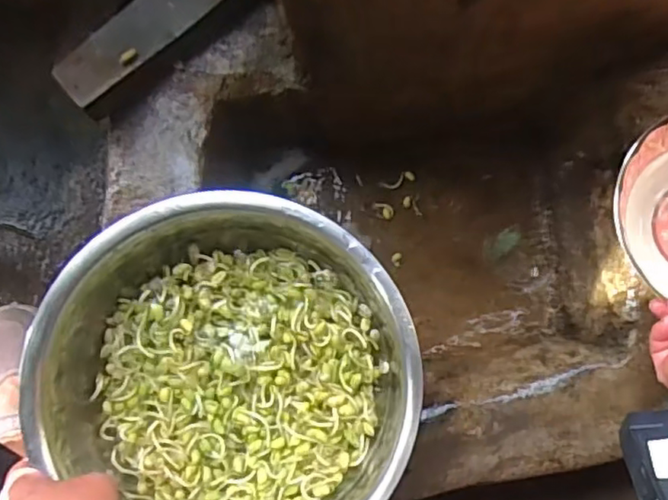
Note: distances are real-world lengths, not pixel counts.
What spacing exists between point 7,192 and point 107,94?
22.7 cm

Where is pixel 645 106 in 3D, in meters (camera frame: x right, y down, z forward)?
(0.272, -0.123, 0.521)

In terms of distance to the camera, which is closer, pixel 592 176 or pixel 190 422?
pixel 190 422

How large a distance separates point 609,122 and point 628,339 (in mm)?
193

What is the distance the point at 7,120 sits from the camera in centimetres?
69.0

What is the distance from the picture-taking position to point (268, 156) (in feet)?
2.115

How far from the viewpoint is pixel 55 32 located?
689mm

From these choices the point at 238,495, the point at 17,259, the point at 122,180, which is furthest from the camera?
the point at 17,259

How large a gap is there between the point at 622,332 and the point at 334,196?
31.9 centimetres

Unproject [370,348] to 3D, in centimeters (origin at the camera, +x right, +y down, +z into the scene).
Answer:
(2.9, 7.6, 45.3)

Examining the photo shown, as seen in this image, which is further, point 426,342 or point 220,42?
point 426,342

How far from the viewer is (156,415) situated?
1.469ft

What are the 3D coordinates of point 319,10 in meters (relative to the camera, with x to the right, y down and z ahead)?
(-0.007, -0.159, 0.431)

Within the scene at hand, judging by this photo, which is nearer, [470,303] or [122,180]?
[122,180]

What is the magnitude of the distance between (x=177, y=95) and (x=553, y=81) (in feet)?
1.081

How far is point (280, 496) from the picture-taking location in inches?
17.13

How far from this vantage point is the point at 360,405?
1.446ft

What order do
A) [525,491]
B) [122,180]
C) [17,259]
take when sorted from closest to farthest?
[122,180]
[525,491]
[17,259]

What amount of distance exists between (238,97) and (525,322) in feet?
1.155

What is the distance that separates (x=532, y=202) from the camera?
629mm

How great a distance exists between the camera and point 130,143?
54.3 cm

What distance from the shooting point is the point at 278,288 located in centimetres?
46.5

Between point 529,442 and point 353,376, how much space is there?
0.165 m
